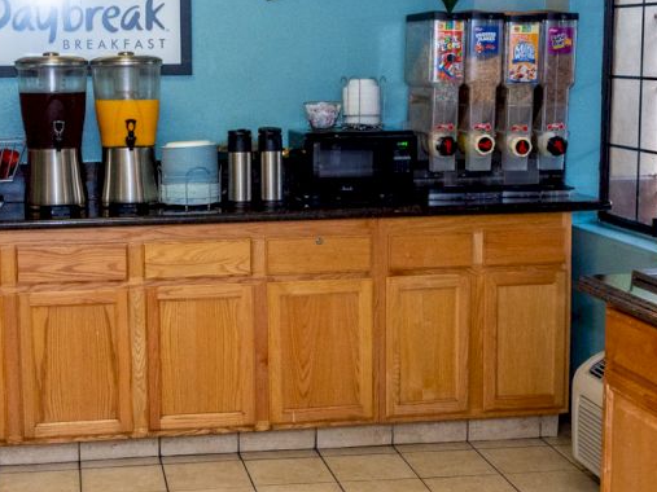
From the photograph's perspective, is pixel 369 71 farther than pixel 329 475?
Yes

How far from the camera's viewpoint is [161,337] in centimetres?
410

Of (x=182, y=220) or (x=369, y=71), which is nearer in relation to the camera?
(x=182, y=220)

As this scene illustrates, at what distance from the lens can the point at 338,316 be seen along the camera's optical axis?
13.9 ft

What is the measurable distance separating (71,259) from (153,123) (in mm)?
660

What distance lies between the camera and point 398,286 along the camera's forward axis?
425 cm

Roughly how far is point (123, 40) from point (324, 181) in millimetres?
998

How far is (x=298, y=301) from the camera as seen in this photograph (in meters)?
4.19

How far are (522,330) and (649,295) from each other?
5.03 feet

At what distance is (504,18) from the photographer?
4.41m

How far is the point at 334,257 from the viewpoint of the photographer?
4190mm

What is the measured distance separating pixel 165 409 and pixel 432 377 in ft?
3.28

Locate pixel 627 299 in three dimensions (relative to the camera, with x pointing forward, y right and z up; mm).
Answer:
(2868, 719, -128)

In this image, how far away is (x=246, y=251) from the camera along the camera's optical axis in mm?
4114

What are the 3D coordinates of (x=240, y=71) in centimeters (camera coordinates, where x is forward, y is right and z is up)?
(467, -36, 71)

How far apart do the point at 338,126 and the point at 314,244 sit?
689 millimetres

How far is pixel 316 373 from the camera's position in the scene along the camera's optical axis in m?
4.25

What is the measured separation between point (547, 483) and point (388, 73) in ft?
5.86

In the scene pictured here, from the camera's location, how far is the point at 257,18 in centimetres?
465

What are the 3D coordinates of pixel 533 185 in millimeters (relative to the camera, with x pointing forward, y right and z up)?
(4444, 769, 231)
